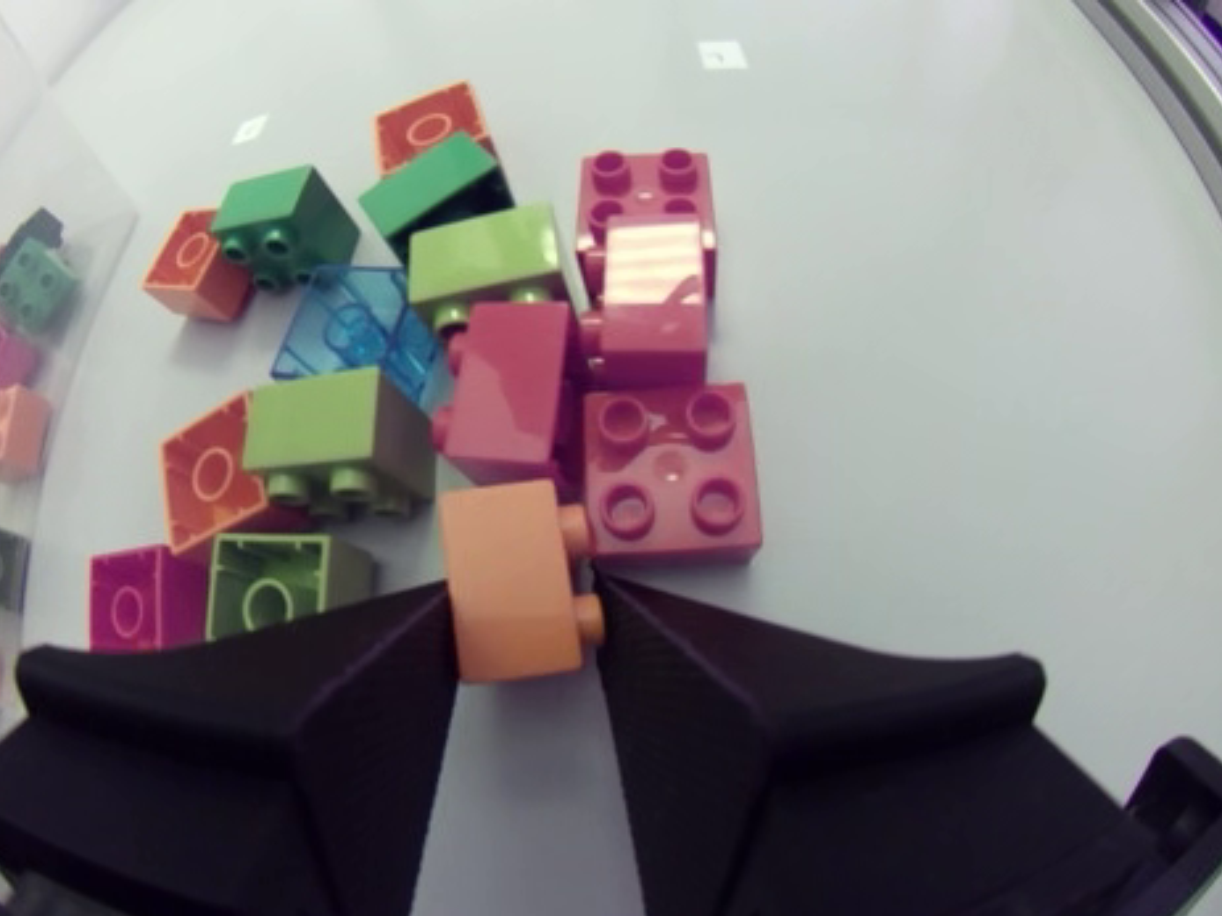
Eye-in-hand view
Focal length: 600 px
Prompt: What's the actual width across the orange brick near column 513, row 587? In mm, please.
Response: 21 mm

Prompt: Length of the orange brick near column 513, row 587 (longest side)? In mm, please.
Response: 32 mm

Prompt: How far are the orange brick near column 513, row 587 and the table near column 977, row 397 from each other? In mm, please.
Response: 114 mm

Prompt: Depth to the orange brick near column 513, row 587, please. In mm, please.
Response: 91 mm

